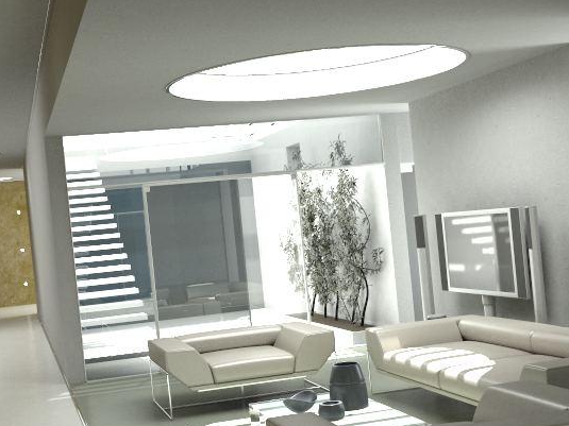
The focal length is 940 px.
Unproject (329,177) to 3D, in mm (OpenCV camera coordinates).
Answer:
(614, -484, 13125)

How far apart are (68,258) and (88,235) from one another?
335 mm

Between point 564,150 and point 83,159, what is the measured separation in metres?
5.11

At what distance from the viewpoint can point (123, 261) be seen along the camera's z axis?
33.9 ft

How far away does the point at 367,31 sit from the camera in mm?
6106

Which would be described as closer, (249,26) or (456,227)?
(249,26)

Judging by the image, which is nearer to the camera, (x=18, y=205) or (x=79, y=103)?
(x=79, y=103)

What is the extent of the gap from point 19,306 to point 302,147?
15259mm

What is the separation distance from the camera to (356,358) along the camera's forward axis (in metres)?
10.1

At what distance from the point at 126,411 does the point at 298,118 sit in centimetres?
419

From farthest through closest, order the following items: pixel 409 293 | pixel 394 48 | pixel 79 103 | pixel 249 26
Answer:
1. pixel 409 293
2. pixel 394 48
3. pixel 79 103
4. pixel 249 26

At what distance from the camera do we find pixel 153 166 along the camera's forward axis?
10.4 meters

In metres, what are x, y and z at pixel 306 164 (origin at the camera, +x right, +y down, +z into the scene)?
(0.25, -0.56, 10.96)

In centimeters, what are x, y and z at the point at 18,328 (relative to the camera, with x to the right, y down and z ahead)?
(-502, 219, 1754)

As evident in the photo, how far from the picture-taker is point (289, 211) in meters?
10.8

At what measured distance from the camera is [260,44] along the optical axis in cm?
615

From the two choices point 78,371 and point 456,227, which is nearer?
point 456,227

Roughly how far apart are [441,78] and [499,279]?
74.8 inches

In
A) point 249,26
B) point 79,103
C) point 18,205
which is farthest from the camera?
point 18,205

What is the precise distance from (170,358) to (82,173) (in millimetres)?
3290

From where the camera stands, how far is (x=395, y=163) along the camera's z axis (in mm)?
11268

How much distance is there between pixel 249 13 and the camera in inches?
206

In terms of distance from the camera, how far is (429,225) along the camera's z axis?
10211 millimetres
